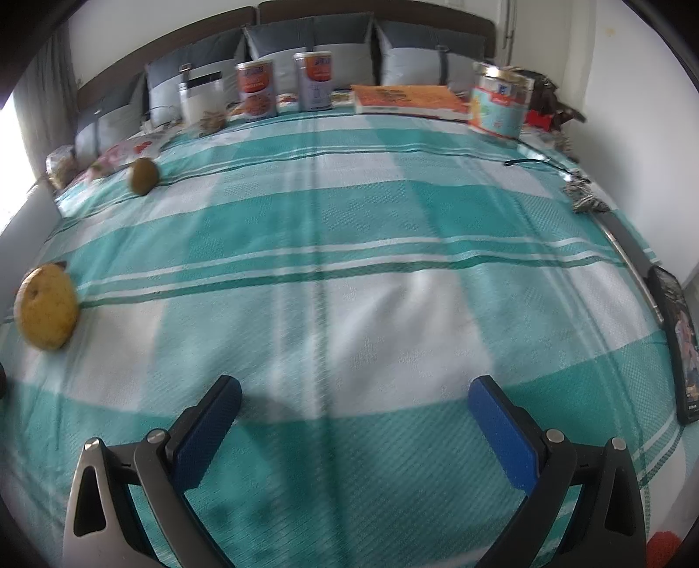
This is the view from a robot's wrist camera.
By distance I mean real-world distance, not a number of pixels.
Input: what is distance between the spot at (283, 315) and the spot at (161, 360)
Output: Somewhere around 0.075 metres.
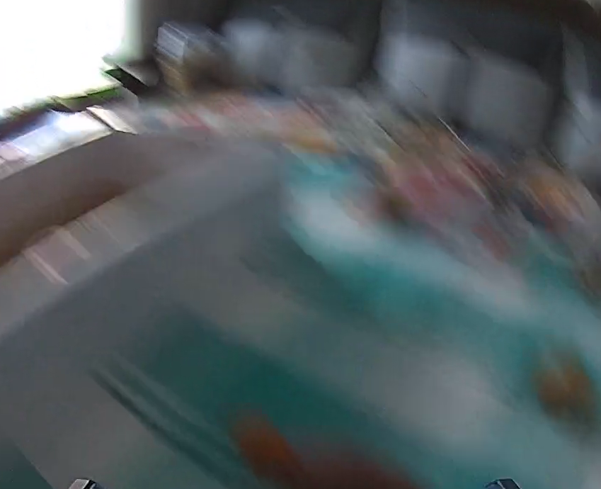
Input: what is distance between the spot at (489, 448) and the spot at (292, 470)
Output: Somewhere around 0.134 metres.
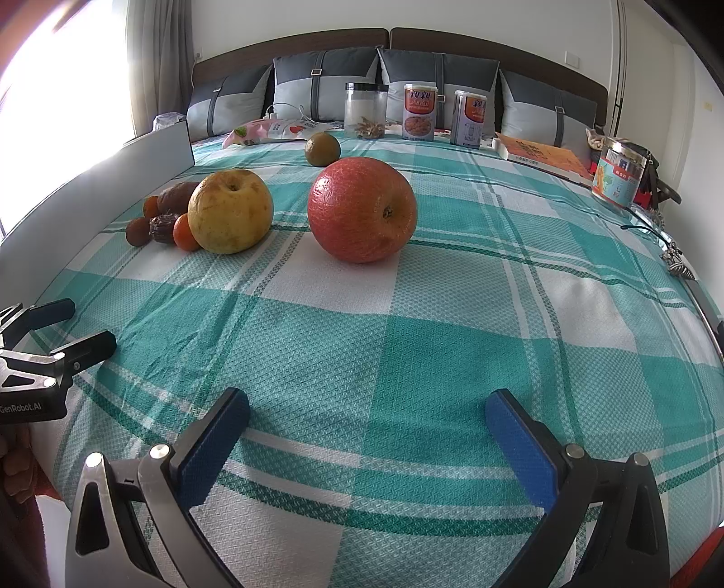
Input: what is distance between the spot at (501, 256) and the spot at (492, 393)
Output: Somewhere around 0.124 metres.
